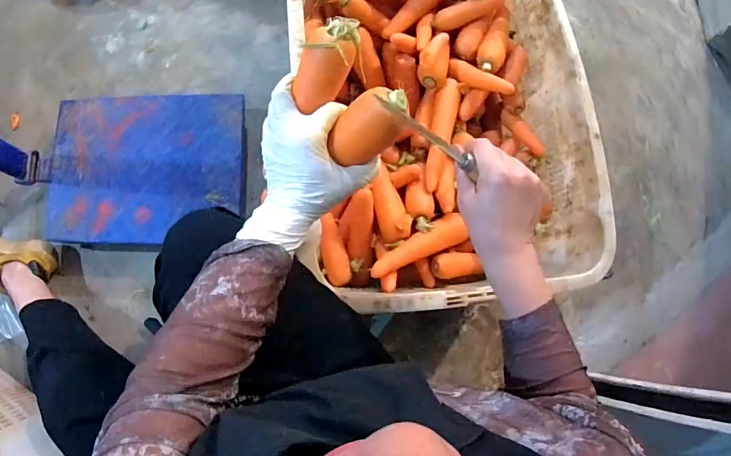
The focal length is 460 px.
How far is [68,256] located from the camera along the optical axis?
2.602 feet

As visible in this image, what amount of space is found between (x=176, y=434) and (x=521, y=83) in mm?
802

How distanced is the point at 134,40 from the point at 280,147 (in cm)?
70.4

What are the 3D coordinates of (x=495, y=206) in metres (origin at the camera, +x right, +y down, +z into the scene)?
(0.122, -0.019, 0.416)

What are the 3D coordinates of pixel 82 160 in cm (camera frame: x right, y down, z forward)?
(-53.4, -12.7, 73.9)

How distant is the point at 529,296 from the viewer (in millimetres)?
428

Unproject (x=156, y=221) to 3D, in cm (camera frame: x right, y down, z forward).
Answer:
(-37.6, -1.0, 76.4)

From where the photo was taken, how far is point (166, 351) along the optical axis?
0.356 meters

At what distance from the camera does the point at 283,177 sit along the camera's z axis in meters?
0.432

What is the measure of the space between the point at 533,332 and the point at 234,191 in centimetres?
59.0

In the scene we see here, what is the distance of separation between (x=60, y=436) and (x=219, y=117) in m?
0.637

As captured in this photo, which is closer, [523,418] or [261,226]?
[523,418]

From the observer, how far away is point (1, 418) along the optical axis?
0.560 metres

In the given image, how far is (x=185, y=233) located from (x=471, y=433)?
34.9 centimetres

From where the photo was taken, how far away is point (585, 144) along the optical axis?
649 millimetres

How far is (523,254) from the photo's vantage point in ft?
1.396

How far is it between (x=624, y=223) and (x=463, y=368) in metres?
0.558

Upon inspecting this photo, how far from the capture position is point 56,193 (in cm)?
72.8

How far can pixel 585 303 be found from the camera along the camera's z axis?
95.7 cm
